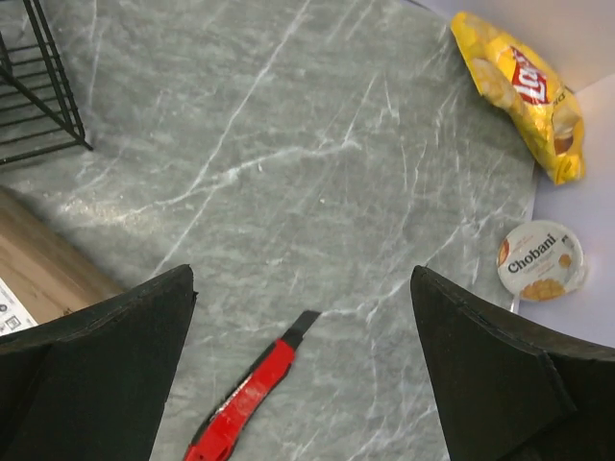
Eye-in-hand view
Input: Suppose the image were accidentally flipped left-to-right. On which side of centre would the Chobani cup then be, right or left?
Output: Left.
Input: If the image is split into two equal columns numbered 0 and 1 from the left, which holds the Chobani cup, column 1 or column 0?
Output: Column 1.
